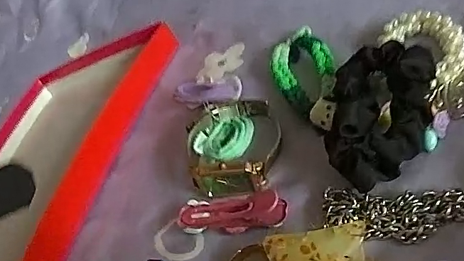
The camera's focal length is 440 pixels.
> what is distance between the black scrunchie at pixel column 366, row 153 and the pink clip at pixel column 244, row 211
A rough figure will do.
7cm
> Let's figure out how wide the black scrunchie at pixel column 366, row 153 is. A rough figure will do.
5cm
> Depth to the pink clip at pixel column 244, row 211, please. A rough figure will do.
22cm
